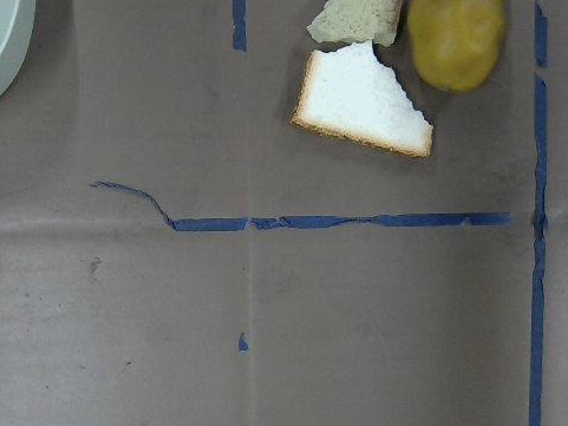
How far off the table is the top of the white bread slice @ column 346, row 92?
1.8 centimetres
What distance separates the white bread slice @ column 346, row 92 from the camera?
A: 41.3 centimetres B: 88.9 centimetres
A: 41.3 centimetres
